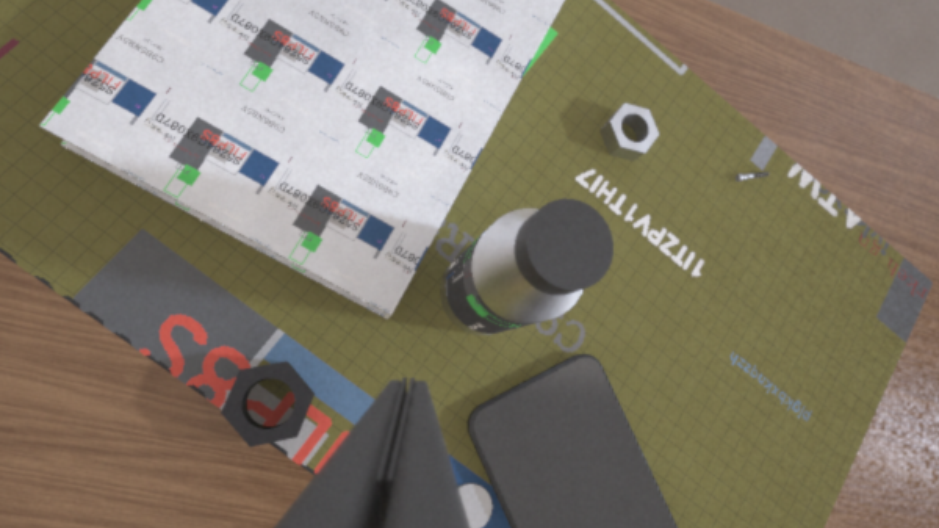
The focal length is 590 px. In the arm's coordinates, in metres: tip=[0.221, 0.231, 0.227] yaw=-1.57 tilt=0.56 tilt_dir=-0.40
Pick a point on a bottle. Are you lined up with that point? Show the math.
Bottle: at (528, 268)
Going straight down, the gripper lands at: (362, 388)
Gap right in the picture ≈ 0.044 m
Gap up in the picture ≈ 0.040 m
Picture right, in the arm's axes = (cos(yaw), sin(yaw)) = (cos(-1.57), sin(-1.57)) = (0.001, -1.000)
Picture up, in the arm's axes = (-sin(yaw), cos(yaw)) = (1.000, 0.001)
Move = gap right × picture right + gap up × picture up = 0.044 × (0.001, -1.000) + 0.040 × (1.000, 0.001) = (0.040, -0.044) m
New position = tip + move = (0.221, 0.231) + (0.040, -0.044) = (0.261, 0.187) m
Length of the move = √(0.040² + (-0.044)²) = 0.059 m
Lined up (within 0.02 m)? 0.059 ≥ 0.02, so no
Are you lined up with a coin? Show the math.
Coin: at (476, 505)
Going straight down, the gripper lands at: (362, 388)
Gap right in the picture ≈ 0.055 m
Gap up in the picture ≈ -0.053 m
Picture right, in the arm's axes = (cos(yaw), sin(yaw)) = (cos(-1.57), sin(-1.57)) = (0.001, -1.000)
Picture up, in the arm's axes = (-sin(yaw), cos(yaw)) = (1.000, 0.001)
Move = gap right × picture right + gap up × picture up = 0.055 × (0.001, -1.000) + (-0.053) × (1.000, 0.001) = (-0.053, -0.055) m
New position = tip + move = (0.221, 0.231) + (-0.053, -0.055) = (0.168, 0.176) m
Length of the move = √((-0.053)² + (-0.055)²) = 0.076 m
Lined up (within 0.02 m)? 0.076 ≥ 0.02, so no
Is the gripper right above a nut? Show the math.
Nut: at (241, 412)
Going straight down, the gripper lands at: (362, 388)
Gap right in the picture ≈ -0.049 m
Gap up in the picture ≈ -0.010 m
Picture right, in the arm's axes = (cos(yaw), sin(yaw)) = (cos(-1.57), sin(-1.57)) = (0.001, -1.000)
Picture up, in the arm's axes = (-sin(yaw), cos(yaw)) = (1.000, 0.001)
Move = gap right × picture right + gap up × picture up = -0.049 × (0.001, -1.000) + (-0.010) × (1.000, 0.001) = (-0.010, 0.049) m
New position = tip + move = (0.221, 0.231) + (-0.010, 0.049) = (0.211, 0.280) m
Length of the move = √((-0.010)² + 0.049²) = 0.050 m
Lined up (within 0.02 m)? 0.050 ≥ 0.02, so no
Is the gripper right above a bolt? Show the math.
Bolt: at (750, 176)
Going straight down, the gripper lands at: (362, 388)
Gap right in the picture ≈ 0.217 m
Gap up in the picture ≈ 0.126 m
Picture right, in the arm's axes = (cos(yaw), sin(yaw)) = (cos(-1.57), sin(-1.57)) = (0.001, -1.000)
Picture up, in the arm's axes = (-sin(yaw), cos(yaw)) = (1.000, 0.001)
Move = gap right × picture right + gap up × picture up = 0.217 × (0.001, -1.000) + 0.126 × (1.000, 0.001) = (0.126, -0.217) m
New position = tip + move = (0.221, 0.231) + (0.126, -0.217) = (0.347, 0.014) m
Length of the move = √(0.126² + (-0.217)²) = 0.251 m
Lined up (within 0.02 m)? 0.251 ≥ 0.02, so no
